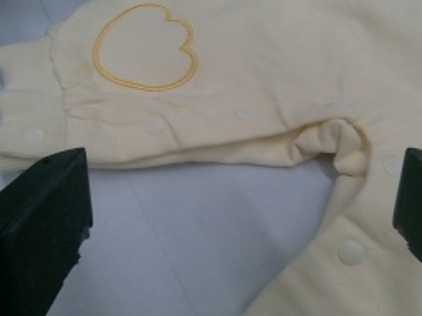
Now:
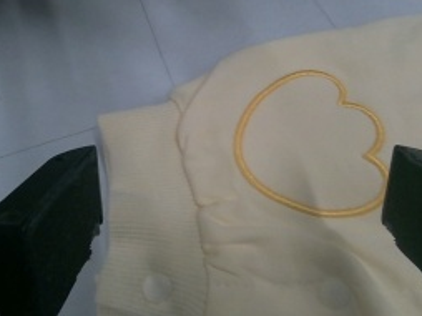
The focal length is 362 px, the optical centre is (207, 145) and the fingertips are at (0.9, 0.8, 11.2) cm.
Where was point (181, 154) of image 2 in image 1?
[52, 62]
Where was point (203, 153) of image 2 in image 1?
[66, 59]
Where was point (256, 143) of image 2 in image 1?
[108, 52]
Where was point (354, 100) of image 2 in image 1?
[175, 18]
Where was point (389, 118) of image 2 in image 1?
[198, 25]
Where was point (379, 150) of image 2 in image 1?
[190, 44]
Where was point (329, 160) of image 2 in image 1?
[157, 55]
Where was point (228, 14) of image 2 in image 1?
out of view
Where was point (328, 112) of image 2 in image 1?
[156, 27]
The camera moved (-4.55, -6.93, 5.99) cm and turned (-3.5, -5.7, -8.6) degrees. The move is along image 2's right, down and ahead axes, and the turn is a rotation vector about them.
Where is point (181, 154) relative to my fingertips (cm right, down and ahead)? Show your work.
In image 1: (52, 62)
Lens distortion: small
Corrected for the turn = (52, 62) rotated by (3.5, 5.7, 8.6) degrees = (106, 22)
Shift in y = 22 - 154 = -132 px
Pixels from centre = 22 - 145 = -123 px
Depth = (focal length * move down - pixels from centre * move ahead) / shift = (362 * (-6.93) - (-123) * 5.99) / (-132) = (-2508.66 - (-736.77)) / (-132) = -1771.89 / (-132) = 13.4 cm
Right of the camera = (x - centre x) * depth / focal length = (181 - 207) * 13.4 / 362 = -1.0 cm
Down from the camera = (y - centre y) * depth / focal length = (154 - 145) * 13.4 / 362 = 0.3 cm
Offset = (right, down, depth) - fingertips = (-1.0, 0.3, 13.4) - (0.9, 0.8, 11.2) = (-1.9, -0.5, 2.2) cm
Would closing now pinch that exact spot? no
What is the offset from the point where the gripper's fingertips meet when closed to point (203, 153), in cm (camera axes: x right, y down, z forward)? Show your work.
In image 1: (66, 59)
Lens distortion: small
Corrected for the turn = (66, 59) rotated by (3.5, 5.7, 8.6) degrees = (120, 21)
Shift in y = 21 - 153 = -132 px
Pixels from centre = 21 - 145 = -124 px
Depth = (focal length * move down - pixels from centre * move ahead) / shift = (362 * (-6.93) - (-124) * 5.99) / (-132) = (-2508.66 - (-742.76)) / (-132) = -1765.9 / (-132) = 13.4 cm
Right of the camera = (x - centre x) * depth / focal length = (203 - 207) * 13.4 / 362 = -0.1 cm
Down from the camera = (y - centre y) * depth / focal length = (153 - 145) * 13.4 / 362 = 0.3 cm
Offset = (right, down, depth) - fingertips = (-0.1, 0.3, 13.4) - (0.9, 0.8, 11.2) = (-1.0, -0.5, 2.2) cm
Would closing now pinch that exact spot? no
